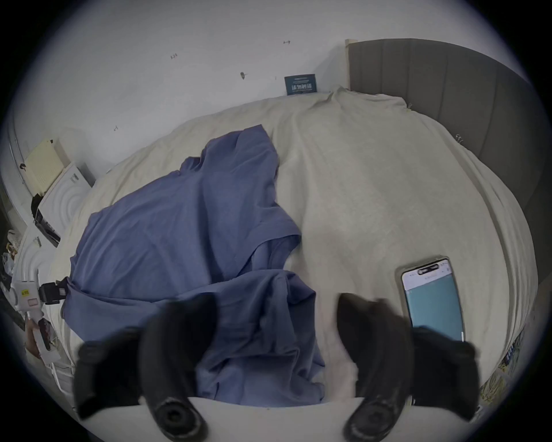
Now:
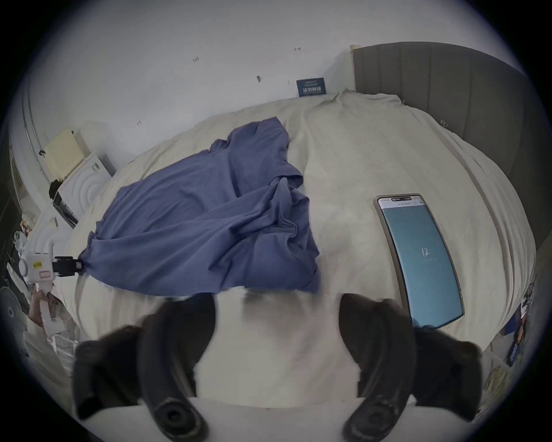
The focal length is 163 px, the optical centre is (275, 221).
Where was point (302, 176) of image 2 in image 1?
[300, 234]
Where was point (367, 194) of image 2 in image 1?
[389, 264]
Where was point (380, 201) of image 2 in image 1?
[405, 277]
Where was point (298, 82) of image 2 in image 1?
[287, 79]
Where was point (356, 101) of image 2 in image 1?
[354, 102]
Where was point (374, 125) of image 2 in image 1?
[385, 139]
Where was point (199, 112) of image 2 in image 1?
[177, 115]
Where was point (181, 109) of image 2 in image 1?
[158, 112]
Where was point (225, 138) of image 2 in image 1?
[198, 154]
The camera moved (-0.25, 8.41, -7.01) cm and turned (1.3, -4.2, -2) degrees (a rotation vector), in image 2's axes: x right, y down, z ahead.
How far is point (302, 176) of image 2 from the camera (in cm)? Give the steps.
Match in image 1: (300, 234)
Lens distortion: small
Corrected for the turn = (300, 234) rotated by (-1.3, 4.2, 2) degrees = (312, 239)
Parallax in y = 239 - 176 = 63 px
Pixels from centre = 239 - 221 = 18 px
Depth = (focal length × move down - pixels from centre × move ahead) / parallax = (163 × 8.41 - 18 × (-7.01)) / 63 = (1370.83 - (-126.18)) / 63 = 1497.01 / 63 = 23.8 cm
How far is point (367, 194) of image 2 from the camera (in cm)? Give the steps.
Match in image 1: (389, 264)
Lens distortion: too large to triangulate
Depth ≈ 19.2 cm
